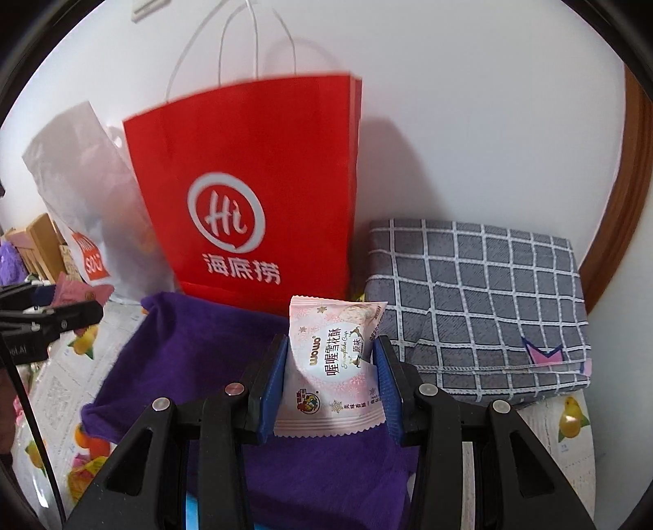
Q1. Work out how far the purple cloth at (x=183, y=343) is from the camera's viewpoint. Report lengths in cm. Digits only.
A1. 27.5

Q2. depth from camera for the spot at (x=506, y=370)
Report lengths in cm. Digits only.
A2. 20.1

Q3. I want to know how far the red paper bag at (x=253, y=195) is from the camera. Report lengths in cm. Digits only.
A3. 19.5

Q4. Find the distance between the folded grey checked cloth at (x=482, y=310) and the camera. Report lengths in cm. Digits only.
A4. 25.1

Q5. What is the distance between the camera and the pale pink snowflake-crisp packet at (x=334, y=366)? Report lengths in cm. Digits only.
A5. 9.9

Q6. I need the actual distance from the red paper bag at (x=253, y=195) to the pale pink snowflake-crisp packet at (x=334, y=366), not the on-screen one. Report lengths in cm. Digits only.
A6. 15.7

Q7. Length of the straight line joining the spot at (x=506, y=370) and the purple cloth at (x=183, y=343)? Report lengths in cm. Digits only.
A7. 37.9

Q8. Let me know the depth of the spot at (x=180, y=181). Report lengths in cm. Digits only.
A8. 19.1

